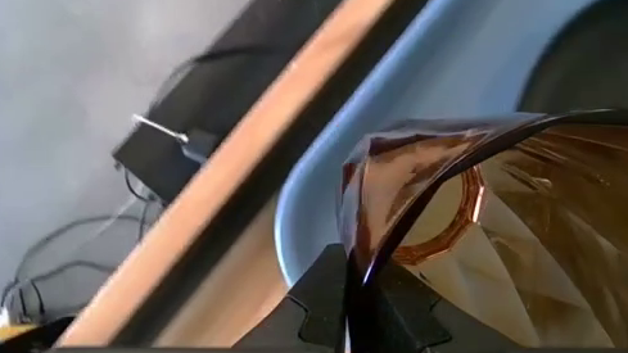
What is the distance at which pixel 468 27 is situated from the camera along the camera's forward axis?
0.281 metres

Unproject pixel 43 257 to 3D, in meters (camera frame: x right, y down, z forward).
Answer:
(-0.732, 0.219, 1.109)

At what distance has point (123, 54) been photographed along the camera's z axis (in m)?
1.181

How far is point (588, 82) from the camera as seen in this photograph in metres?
0.272

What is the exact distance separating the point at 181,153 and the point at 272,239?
16.93 inches

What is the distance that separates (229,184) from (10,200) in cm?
117.2

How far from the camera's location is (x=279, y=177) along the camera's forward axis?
255mm

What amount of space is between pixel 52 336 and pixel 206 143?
0.389m

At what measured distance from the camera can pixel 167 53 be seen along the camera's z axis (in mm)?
1184

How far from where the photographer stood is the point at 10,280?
43.53 inches

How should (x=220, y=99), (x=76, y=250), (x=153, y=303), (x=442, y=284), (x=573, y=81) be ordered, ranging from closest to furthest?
(x=442, y=284) < (x=153, y=303) < (x=573, y=81) < (x=220, y=99) < (x=76, y=250)

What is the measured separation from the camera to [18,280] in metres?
1.105

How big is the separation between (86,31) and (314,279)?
4.428 ft

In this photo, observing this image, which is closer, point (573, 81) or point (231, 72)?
point (573, 81)

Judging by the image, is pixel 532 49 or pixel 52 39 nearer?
pixel 532 49

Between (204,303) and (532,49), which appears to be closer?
(204,303)

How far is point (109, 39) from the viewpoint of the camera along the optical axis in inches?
46.68

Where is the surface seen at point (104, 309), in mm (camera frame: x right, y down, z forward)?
(-125, 80, 244)

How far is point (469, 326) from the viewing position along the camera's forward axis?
6.3 cm

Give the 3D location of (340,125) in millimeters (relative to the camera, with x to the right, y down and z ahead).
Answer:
(16, -30, 247)

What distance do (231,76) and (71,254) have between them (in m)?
0.801

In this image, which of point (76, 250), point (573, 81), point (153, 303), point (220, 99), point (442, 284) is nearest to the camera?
point (442, 284)

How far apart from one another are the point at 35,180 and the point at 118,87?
340mm
